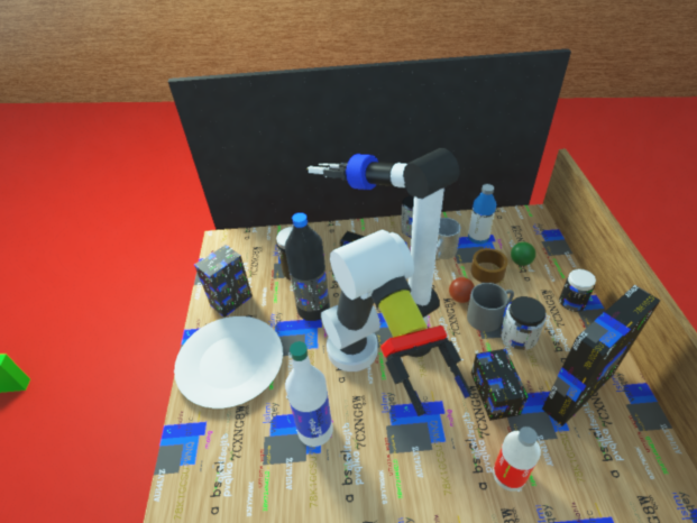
The camera sees the bottle located at (x=483, y=216) at a depth of 134 cm.
The ball located at (x=461, y=290) lies at roughly 122 cm from the camera.
In the real scene, the ball located at (x=461, y=290) and the mug located at (x=488, y=300) are separated by 8 cm, point to point.
Seen from the camera, the point at (x=488, y=390) lies at a depth of 101 cm.
The distance from the plate located at (x=228, y=361) to the bottle located at (x=483, y=216) is 78 cm.
